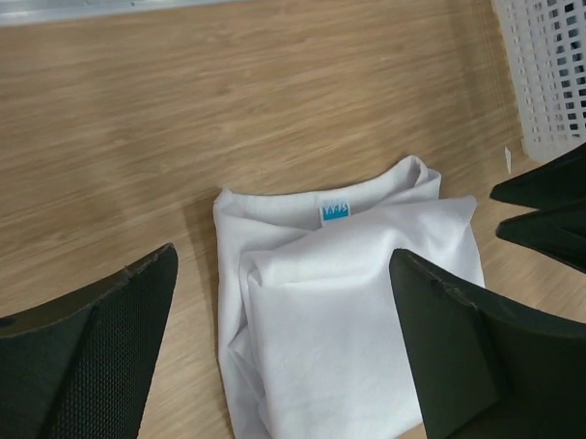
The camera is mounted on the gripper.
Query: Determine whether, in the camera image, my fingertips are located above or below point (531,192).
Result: Below
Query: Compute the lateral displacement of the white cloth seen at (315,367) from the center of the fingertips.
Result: Right: 15 millimetres
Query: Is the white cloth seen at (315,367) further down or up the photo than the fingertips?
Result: Down
